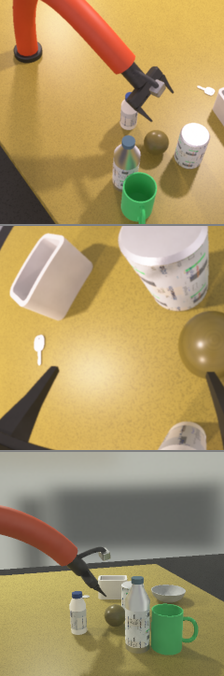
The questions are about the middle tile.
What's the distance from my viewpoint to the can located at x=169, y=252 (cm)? 10.8 cm, roughly.
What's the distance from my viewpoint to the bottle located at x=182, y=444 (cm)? 11.7 cm, roughly.
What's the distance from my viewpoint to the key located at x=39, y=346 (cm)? 30.7 cm, roughly.
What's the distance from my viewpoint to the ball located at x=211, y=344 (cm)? 12.4 cm, roughly.
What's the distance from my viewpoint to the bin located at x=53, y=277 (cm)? 23.8 cm, roughly.
